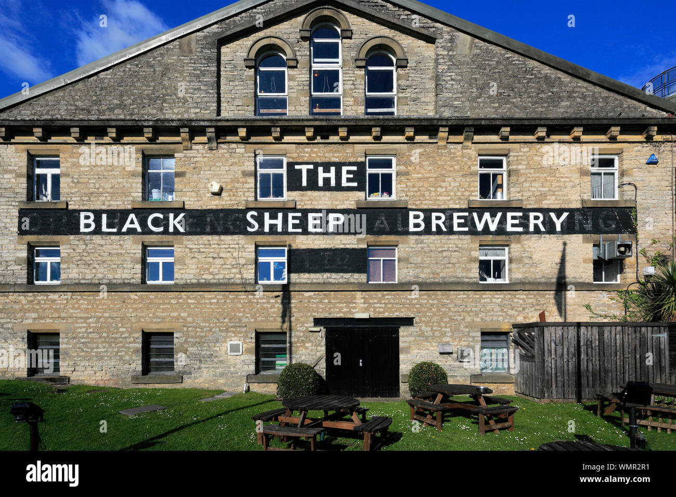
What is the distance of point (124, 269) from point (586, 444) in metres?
14.1

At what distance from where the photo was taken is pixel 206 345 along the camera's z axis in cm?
1432

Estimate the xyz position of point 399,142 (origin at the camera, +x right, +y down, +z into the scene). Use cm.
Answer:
(220, -381, 1502)

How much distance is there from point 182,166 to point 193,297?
4676 mm

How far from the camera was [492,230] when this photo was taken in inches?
580

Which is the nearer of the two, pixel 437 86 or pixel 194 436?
pixel 194 436

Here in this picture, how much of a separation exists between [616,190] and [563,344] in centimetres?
662

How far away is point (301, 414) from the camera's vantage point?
8258mm

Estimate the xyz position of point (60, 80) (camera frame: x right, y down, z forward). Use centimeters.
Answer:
(-990, -599, 1486)

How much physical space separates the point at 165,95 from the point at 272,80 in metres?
3.88

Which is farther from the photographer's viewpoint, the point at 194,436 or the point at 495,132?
the point at 495,132

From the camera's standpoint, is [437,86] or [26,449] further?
[437,86]

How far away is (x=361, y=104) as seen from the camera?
596 inches

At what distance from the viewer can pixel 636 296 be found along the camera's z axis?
14.2 m

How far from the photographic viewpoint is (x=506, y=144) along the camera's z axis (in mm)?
14992

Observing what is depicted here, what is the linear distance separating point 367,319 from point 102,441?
8.42 m

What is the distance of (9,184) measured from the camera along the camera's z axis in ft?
48.2

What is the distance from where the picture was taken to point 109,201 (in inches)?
580

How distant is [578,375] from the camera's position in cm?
1234

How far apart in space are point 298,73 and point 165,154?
18.6 feet

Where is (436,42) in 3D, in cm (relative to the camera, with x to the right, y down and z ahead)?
(357, -750, 1520)
